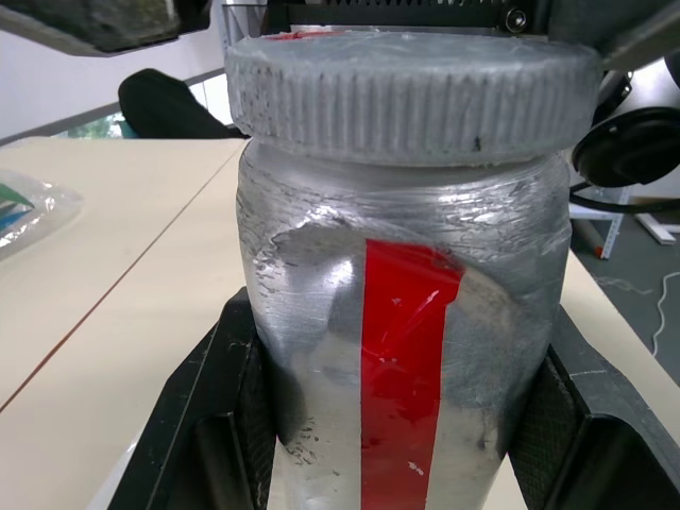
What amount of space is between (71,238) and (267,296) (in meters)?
0.376

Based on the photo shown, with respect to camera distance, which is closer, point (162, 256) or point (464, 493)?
point (464, 493)

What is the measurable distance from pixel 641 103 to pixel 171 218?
0.368 metres

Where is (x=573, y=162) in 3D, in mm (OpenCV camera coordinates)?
(140, -57, 248)

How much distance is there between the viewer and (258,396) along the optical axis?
68mm

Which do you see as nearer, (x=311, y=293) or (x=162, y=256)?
(x=311, y=293)

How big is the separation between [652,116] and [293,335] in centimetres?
24.4

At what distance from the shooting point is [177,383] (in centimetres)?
6.3

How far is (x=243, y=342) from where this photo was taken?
0.068 metres

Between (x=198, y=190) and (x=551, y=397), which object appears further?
(x=198, y=190)

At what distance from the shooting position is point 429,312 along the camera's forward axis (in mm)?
56

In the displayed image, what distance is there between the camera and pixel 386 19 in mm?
82

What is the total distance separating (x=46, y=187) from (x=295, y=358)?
43.6 centimetres

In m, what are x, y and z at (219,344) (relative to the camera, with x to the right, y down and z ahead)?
(-0.019, 0.014, 0.068)

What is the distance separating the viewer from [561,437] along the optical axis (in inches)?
2.36

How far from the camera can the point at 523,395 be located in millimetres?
66

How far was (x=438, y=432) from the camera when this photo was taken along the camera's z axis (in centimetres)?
6.4

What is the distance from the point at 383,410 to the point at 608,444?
0.031 meters

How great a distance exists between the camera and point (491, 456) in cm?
7.1

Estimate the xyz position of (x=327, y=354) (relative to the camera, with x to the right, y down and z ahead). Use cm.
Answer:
(-0.2, 1.4, 6.1)
